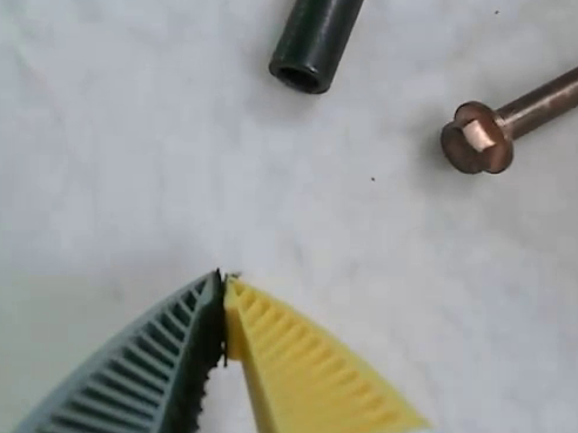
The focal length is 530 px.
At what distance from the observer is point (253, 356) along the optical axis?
10.0cm

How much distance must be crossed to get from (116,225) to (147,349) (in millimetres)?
53

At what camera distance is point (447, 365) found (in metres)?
0.142

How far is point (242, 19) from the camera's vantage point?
0.506ft

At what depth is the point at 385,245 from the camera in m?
0.146

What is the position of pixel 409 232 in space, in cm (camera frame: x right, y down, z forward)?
(3.3, 0.4, 14.7)

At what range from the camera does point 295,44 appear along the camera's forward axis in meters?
0.140

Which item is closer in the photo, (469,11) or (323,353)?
(323,353)

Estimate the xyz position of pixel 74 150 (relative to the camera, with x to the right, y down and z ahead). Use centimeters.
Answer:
(-6.0, -1.8, 14.6)

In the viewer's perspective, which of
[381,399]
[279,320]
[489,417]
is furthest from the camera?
[489,417]

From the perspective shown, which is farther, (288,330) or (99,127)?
(99,127)

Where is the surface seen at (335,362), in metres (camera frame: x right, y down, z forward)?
(0.008, 0.026, 0.099)

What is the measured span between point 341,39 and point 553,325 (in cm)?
9.4

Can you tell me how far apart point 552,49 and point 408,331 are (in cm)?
9.1

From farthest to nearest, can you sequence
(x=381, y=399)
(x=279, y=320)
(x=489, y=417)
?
1. (x=489, y=417)
2. (x=279, y=320)
3. (x=381, y=399)

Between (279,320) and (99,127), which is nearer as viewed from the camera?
(279,320)

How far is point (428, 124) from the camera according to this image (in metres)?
0.152

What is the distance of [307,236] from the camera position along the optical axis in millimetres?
145

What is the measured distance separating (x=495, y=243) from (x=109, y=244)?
0.104 metres

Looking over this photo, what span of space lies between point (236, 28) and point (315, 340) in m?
0.096

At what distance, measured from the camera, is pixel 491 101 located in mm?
153

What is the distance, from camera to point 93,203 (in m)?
0.144
